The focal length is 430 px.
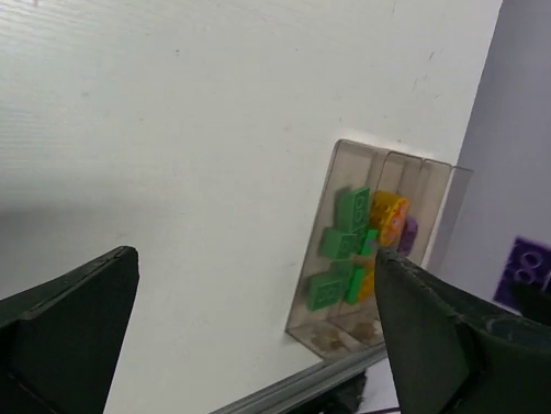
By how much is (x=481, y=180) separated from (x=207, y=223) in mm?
534

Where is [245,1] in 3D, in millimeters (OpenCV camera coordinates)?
(-23, -153, 320)

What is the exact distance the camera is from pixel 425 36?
503mm

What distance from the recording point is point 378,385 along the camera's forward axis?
0.732 meters

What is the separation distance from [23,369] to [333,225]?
420 millimetres

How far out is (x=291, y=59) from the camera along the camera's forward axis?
370mm

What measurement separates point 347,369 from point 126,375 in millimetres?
377

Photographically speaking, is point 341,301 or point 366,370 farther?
point 366,370

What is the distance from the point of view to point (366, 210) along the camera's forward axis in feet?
1.583

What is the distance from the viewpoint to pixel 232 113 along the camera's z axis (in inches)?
13.57

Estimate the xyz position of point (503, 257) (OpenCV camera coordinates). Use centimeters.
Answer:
(37.0, 8.2, 70.0)

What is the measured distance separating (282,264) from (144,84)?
23.6 cm

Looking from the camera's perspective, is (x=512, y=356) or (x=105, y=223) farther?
(x=105, y=223)

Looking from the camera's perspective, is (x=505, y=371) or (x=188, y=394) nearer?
(x=505, y=371)

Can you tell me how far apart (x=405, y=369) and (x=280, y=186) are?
304mm

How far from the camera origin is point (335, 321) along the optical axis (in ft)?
1.756

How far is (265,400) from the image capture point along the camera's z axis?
506mm

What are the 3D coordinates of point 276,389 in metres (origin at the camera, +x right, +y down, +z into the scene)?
(0.001, 0.220, 0.517)

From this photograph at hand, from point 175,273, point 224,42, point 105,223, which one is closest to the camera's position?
point 105,223

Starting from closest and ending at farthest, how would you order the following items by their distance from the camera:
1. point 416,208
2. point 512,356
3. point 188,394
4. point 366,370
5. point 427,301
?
point 512,356 < point 427,301 < point 188,394 < point 416,208 < point 366,370

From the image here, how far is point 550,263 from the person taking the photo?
34.4 centimetres

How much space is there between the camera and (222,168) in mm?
355

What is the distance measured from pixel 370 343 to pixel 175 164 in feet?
1.090
